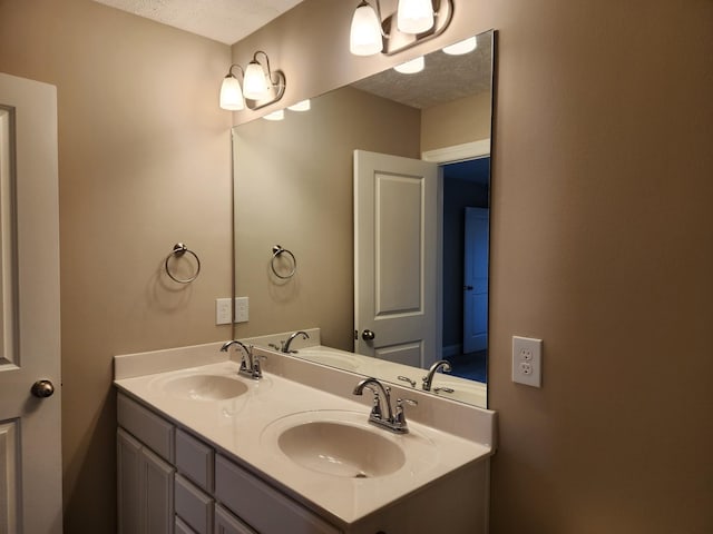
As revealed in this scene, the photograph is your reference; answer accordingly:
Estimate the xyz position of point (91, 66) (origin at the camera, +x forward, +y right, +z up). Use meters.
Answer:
(1.79, -1.00, 0.76)

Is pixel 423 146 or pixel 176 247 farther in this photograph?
pixel 176 247

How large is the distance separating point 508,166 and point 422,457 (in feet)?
2.56

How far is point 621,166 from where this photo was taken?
1.03 metres

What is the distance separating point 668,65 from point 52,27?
6.36 feet

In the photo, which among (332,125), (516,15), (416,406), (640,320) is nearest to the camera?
(640,320)

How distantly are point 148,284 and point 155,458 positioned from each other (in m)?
0.69

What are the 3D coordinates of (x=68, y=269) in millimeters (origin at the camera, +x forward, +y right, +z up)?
(1746, -1067, -10)

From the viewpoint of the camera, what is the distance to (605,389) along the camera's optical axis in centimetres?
107

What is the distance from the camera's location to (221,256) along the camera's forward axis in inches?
84.9

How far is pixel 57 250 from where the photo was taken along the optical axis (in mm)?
1605

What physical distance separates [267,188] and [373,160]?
620 mm

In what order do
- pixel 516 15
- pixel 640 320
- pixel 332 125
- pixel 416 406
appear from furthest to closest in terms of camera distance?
1. pixel 332 125
2. pixel 416 406
3. pixel 516 15
4. pixel 640 320

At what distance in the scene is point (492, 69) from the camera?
125 cm

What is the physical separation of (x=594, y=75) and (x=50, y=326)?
1782 millimetres

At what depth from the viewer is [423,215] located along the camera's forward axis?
1491mm

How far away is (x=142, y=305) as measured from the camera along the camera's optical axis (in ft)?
6.33

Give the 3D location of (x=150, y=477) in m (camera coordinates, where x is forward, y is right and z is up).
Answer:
(1.64, -0.72, -0.74)

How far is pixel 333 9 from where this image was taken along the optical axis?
5.66ft

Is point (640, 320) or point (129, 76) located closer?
point (640, 320)

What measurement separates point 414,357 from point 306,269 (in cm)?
66

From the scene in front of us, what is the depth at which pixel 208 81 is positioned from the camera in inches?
82.8

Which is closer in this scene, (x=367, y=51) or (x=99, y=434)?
(x=367, y=51)
